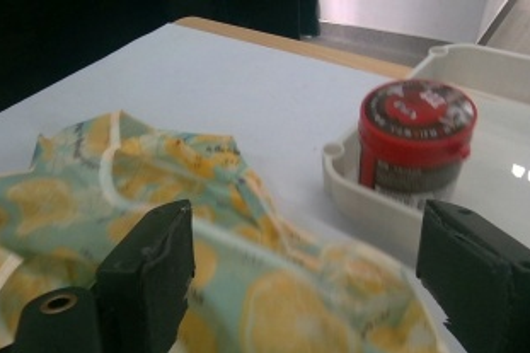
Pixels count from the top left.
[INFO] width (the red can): 5.9cm
